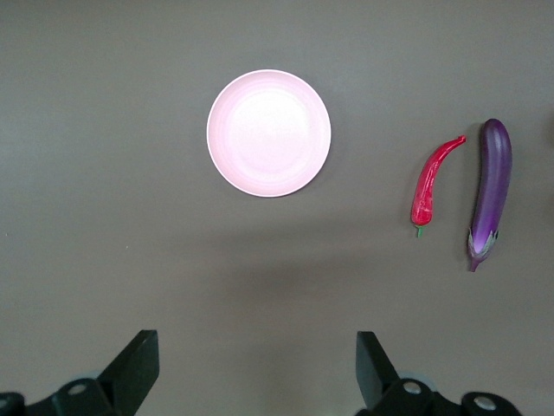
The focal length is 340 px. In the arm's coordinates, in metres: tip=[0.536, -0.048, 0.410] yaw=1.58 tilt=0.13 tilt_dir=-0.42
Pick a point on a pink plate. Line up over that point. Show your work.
Pink plate: at (269, 133)
Spot straight below the gripper: (286, 198)
Offset right in the picture ≈ -0.026 m
Offset up in the picture ≈ 0.108 m
Picture right, in the arm's axes = (cos(yaw), sin(yaw)) = (cos(1.58), sin(1.58)) = (-0.009, 1.000)
Picture up, in the arm's axes = (-sin(yaw), cos(yaw)) = (-1.000, -0.009)
Move = offset right × picture right + offset up × picture up = -0.026 × (-0.009, 1.000) + 0.108 × (-1.000, -0.009) = (-0.108, -0.027) m
New position = tip + move = (0.536, -0.048) + (-0.108, -0.027) = (0.428, -0.075) m
Length of the move = √((-0.108)² + (-0.027)²) = 0.111 m
Lined up already (within 0.02 m)? 0.111 ≥ 0.02, so no
